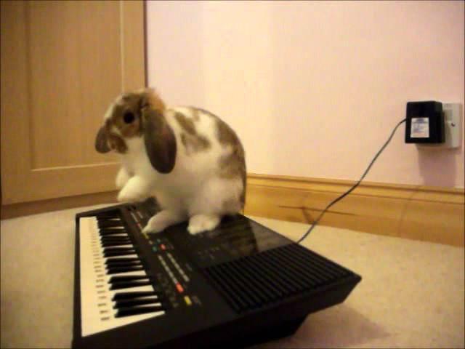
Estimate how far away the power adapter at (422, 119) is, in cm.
81.3
